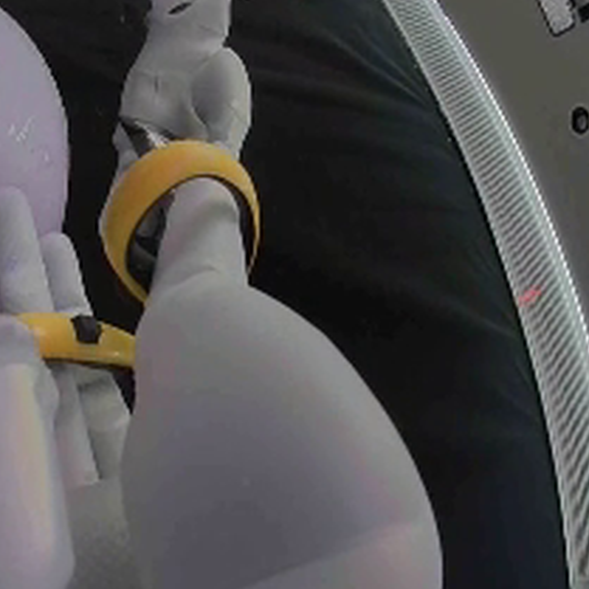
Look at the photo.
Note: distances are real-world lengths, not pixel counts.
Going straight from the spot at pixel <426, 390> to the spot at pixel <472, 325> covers 0.3 meters.
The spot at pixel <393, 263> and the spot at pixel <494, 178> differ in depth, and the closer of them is the spot at pixel <393, 263>.
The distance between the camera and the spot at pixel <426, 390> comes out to 1.1 meters.
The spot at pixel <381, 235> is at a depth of 1.2 meters.
